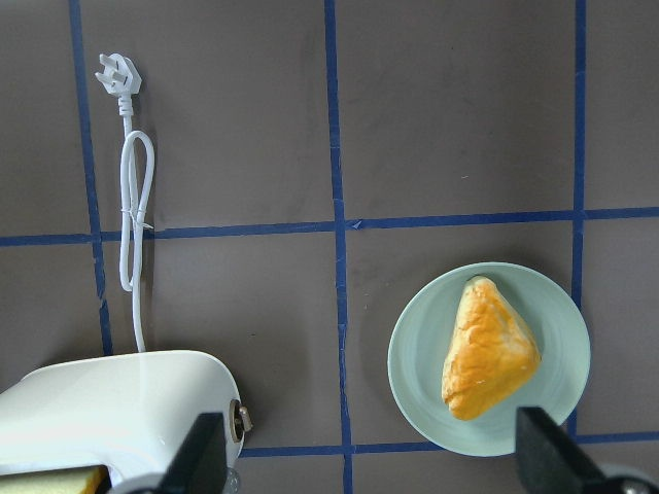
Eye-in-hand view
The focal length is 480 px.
How far would I have to move to get from the surface at <354, 245> to the surface at <229, 146> in a straight line? [centimetres]
approximately 15.7 centimetres
Judging from the image, how far is the surface at <316, 175> from the surface at <242, 416>? [centimetres]
approximately 24.3 centimetres
Tell me if the surface at <265, 149> is beyond 80 centimetres from the camera.
no
